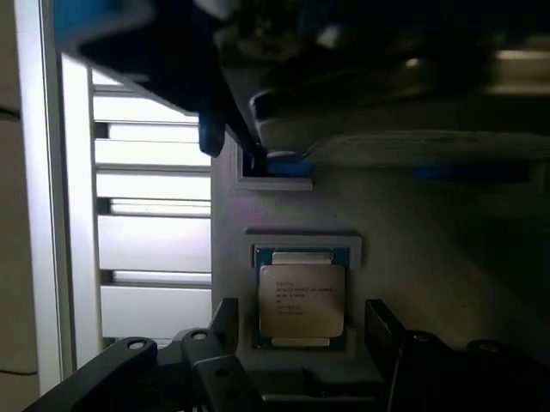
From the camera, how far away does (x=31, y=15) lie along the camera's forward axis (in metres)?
0.16

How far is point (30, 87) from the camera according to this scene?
0.17 m

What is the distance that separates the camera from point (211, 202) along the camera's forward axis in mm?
172

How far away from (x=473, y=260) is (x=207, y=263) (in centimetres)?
13.9

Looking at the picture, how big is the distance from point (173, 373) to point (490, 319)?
0.17 metres

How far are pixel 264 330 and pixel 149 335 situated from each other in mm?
69

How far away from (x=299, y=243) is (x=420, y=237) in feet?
0.21

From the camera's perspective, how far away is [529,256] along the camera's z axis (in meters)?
0.17

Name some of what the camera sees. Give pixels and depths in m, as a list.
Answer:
- cpu (303, 299): 0.163 m

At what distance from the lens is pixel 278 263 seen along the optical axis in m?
0.16

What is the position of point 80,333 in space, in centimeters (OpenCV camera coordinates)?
(-10.9, 6.9, 18.7)

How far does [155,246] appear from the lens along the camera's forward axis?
0.18 m

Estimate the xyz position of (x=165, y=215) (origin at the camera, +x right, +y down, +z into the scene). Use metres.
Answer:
(-0.058, 0.003, 0.179)

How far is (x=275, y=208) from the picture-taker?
0.17 m

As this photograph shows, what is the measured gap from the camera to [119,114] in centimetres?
17.2
